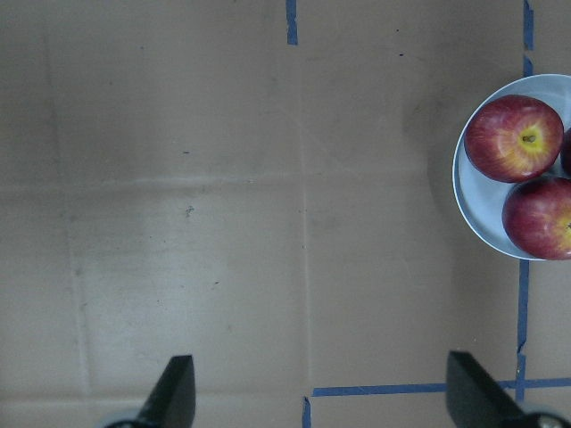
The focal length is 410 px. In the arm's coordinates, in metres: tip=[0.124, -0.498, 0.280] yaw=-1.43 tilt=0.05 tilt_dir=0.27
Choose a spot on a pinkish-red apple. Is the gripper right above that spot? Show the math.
Pinkish-red apple: at (514, 134)
Spot straight below the gripper: (302, 256)
Error right in the picture: about 0.181 m
Error up in the picture: about 0.113 m
Picture right, in the arm's axes = (cos(yaw), sin(yaw)) = (cos(-1.43), sin(-1.43)) = (0.140, -0.990)
Picture up, in the arm's axes = (-sin(yaw), cos(yaw)) = (0.990, 0.140)
Move = error right * picture right + error up * picture up = 0.181 * (0.140, -0.990) + 0.113 * (0.990, 0.140) = (0.137, -0.163) m
New position = tip + move = (0.124, -0.498) + (0.137, -0.163) = (0.261, -0.661) m
Length of the move = sqrt(0.137^2 + (-0.163)^2) = 0.213 m
Lined up (within 0.02 m)? 0.213 >= 0.02, so no
